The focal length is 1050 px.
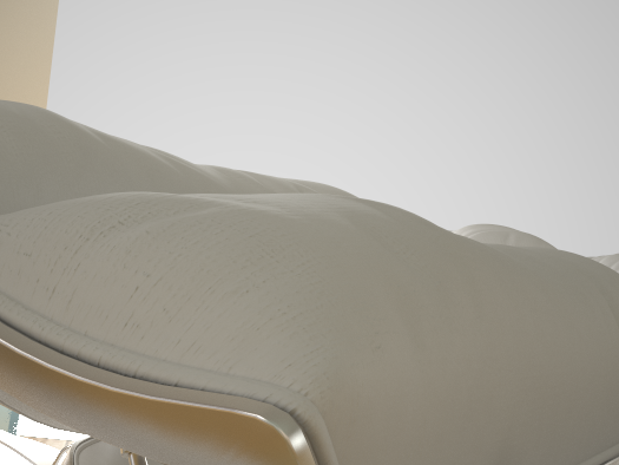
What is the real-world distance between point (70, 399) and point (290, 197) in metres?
0.11

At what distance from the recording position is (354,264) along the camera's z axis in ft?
0.83

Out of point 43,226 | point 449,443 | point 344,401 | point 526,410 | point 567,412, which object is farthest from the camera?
point 567,412

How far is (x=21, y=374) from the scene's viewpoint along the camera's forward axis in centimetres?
23

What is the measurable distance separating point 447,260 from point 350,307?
0.27ft

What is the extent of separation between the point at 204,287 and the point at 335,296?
29 mm

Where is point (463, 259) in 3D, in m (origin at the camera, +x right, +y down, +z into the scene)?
(0.05, 0.01, 0.32)

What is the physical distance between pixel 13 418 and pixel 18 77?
5108mm

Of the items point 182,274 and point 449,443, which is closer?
point 182,274

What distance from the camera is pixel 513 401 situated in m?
0.32

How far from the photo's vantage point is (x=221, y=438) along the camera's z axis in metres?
0.20

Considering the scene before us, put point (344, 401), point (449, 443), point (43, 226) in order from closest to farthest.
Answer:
point (344, 401) → point (43, 226) → point (449, 443)

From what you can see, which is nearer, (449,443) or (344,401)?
(344,401)

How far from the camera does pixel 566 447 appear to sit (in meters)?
0.40

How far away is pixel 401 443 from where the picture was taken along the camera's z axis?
0.78 feet

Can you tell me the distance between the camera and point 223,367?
0.21 meters

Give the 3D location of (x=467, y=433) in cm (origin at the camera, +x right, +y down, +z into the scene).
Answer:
(4, 5, 28)

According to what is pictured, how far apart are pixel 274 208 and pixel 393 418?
7cm

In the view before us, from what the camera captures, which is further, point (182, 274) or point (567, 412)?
point (567, 412)

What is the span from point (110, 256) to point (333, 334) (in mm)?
54

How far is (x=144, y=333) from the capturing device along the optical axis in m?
0.22

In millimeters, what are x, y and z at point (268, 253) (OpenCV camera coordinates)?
(-9, 5, 237)

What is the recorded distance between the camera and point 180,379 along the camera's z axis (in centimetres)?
21
